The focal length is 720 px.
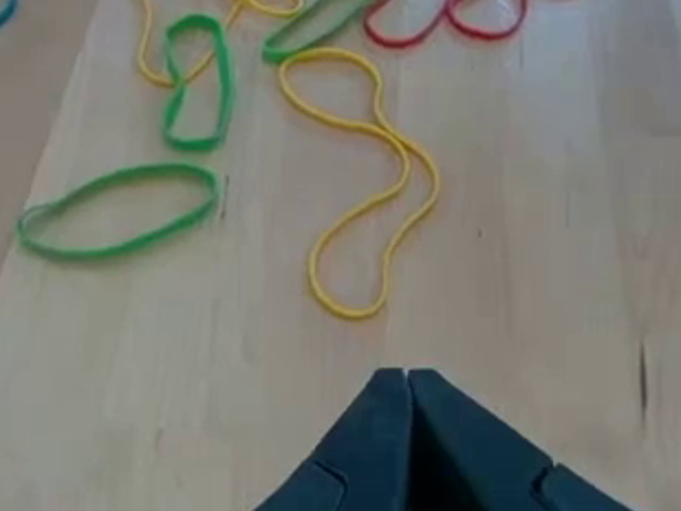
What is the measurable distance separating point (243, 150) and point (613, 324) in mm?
160

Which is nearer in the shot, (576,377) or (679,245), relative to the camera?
(576,377)

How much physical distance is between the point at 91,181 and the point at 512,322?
0.169 metres

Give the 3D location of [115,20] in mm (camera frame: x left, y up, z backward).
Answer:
(100, 104, -318)

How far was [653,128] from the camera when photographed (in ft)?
1.084

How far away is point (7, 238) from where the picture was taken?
0.256 m

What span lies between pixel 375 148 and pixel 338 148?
0.016m

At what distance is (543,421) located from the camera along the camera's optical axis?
249mm

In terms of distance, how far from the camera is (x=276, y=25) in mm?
331

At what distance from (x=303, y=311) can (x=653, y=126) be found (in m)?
0.190

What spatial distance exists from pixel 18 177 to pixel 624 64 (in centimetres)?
27.9

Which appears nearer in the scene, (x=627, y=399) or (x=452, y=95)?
(x=627, y=399)

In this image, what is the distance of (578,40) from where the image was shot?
354mm

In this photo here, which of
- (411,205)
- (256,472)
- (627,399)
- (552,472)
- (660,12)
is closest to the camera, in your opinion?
(552,472)

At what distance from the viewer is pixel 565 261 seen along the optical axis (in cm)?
28.6

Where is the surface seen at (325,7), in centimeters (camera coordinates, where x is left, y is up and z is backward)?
(0.8, 11.7, -34.1)

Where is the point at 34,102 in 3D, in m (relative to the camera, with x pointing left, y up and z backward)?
(0.125, 0.062, -0.289)

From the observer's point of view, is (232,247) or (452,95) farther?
(452,95)

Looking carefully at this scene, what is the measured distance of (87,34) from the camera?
0.311 meters

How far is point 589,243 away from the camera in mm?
292

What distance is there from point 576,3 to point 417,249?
179mm

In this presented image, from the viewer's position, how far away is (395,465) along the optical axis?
73 mm

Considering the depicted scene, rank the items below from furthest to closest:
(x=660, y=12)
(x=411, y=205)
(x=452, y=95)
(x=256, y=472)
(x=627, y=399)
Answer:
(x=660, y=12), (x=452, y=95), (x=411, y=205), (x=627, y=399), (x=256, y=472)
